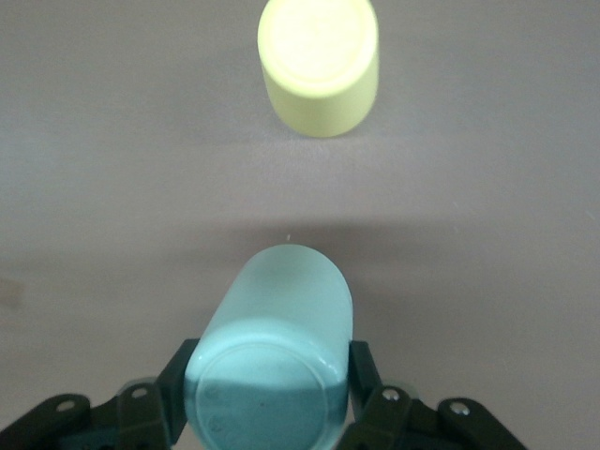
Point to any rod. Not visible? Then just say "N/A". N/A
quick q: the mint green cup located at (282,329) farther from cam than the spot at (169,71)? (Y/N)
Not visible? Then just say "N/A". N
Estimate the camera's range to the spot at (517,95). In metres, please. roughly 0.240 metres
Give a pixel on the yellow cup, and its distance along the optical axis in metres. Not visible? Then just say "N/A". (319,67), 0.169 metres
